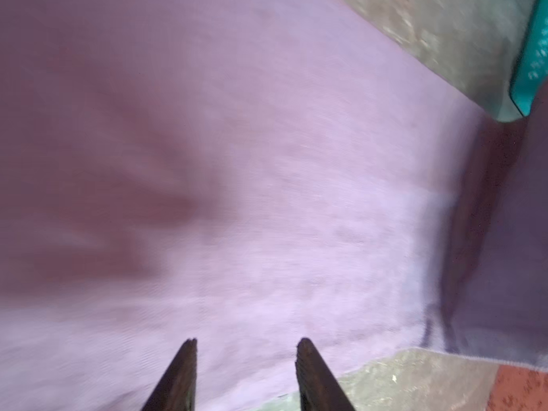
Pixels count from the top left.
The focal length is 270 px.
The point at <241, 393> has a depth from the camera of 16.4 cm.
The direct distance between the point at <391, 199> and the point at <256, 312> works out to 13.1 cm.
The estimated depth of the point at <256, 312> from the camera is 15.5 cm.
